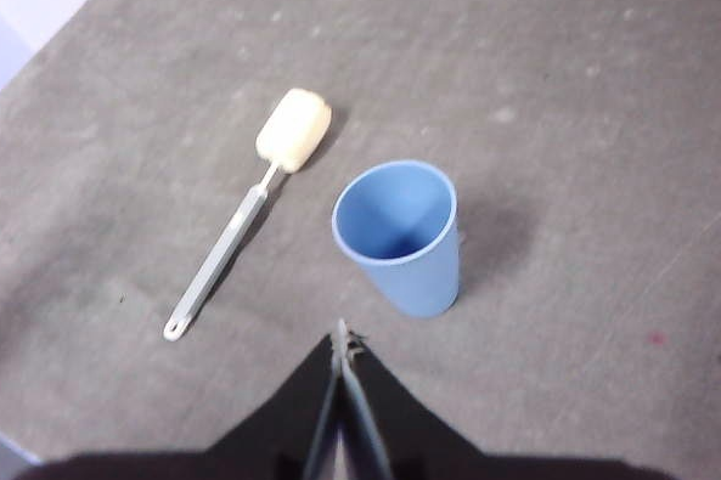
distance left right from fingers to the cup @ x=401, y=235, in mm? Roughly is fine. Use signs: + is left. -> -48
From the tips of the fingers, how far forward along the approach axis is the brush @ x=241, y=214, in mm? Roughly is fine. -> 385
Need the left-right offset of the brush @ x=241, y=214 wrt the fingertips. Give it in mm. Roughly is fine. Positive means left. -> 95
Would the hand remain short of the cup @ x=401, y=235 following a 560 mm forward move along its axis? True or false? -> false
